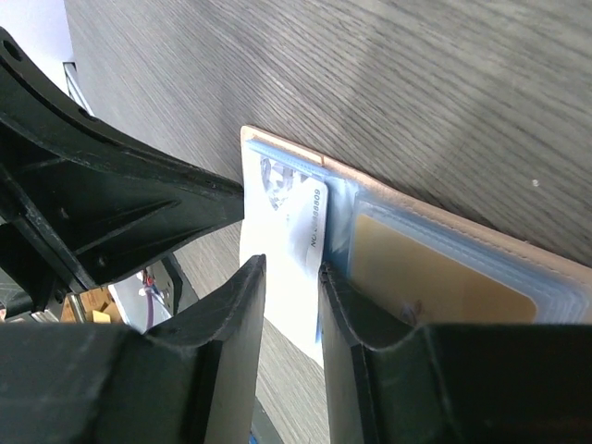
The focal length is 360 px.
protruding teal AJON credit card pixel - Not in frame.
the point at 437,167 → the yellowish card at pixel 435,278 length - 3.3 cm.
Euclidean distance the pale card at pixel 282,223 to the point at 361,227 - 4.4 cm.
